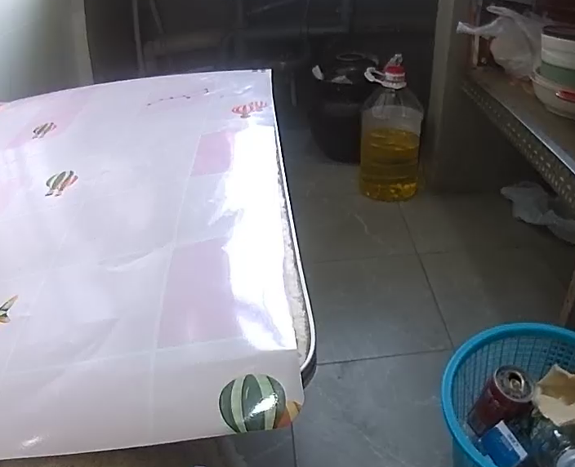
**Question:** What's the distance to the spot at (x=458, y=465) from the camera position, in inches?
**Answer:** 18.8 in from the camera.

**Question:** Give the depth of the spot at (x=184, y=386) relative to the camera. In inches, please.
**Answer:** Roughly 8.3 in.

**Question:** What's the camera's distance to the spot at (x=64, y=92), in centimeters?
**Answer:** About 72.8 cm.

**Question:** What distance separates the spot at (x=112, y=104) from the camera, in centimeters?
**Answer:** Roughly 61.1 cm from the viewpoint.

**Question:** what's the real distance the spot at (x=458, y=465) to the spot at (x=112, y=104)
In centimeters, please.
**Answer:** Around 61.3 cm, point to point.

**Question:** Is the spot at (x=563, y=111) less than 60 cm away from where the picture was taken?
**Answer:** no

